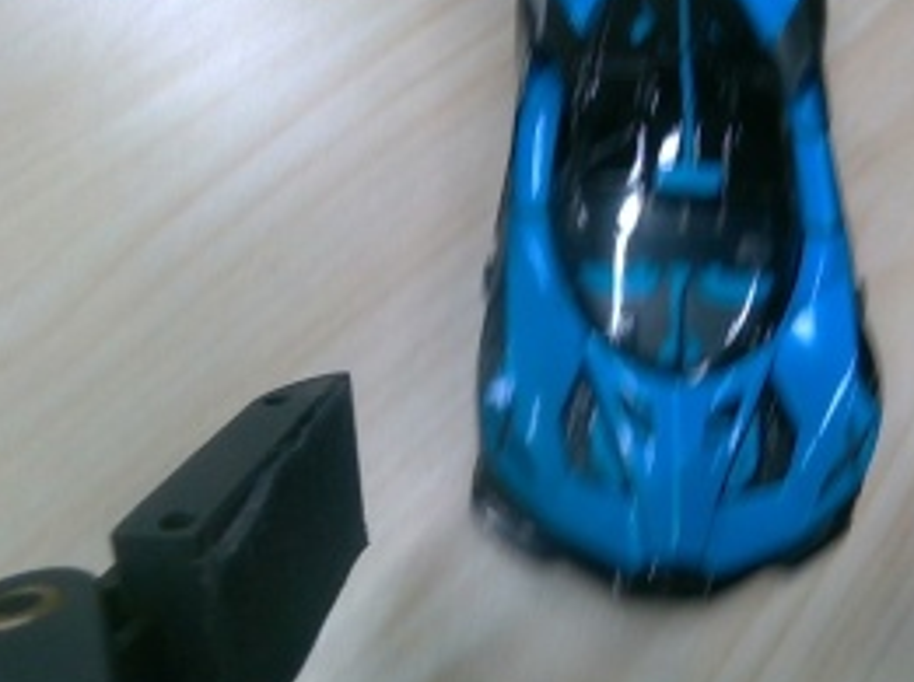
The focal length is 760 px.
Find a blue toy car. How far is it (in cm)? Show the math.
Location: (677, 375)
Endpoints: (488, 269), (849, 269)
Size in the image = 849 - 488 = 361 px
Actual size ≈ 6.3 cm
Depth = focal length · actual size / size in the image = 760 · 6.3 / 361 = 13.3 cm
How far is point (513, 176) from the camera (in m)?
0.139
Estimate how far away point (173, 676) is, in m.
0.066
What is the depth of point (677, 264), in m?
0.130
